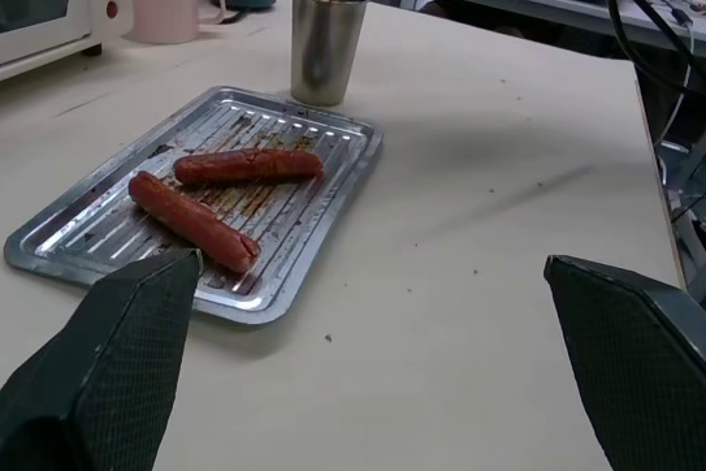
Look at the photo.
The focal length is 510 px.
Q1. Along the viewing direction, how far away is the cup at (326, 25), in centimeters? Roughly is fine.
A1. Roughly 40 cm from the viewpoint.

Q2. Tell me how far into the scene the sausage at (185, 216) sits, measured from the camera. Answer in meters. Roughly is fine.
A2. The depth is 0.25 m.

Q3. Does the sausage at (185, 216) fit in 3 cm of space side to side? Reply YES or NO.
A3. YES.

